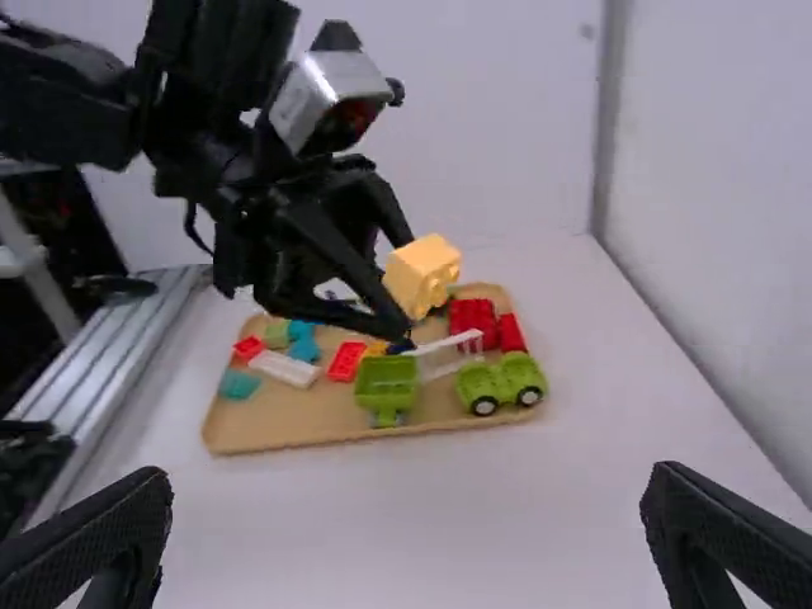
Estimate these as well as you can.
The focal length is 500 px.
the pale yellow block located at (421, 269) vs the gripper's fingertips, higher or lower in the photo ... Higher
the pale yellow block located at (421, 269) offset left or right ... Right: 0.2 inches
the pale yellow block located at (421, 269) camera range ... 9.2 inches
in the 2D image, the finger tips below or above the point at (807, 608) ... Above
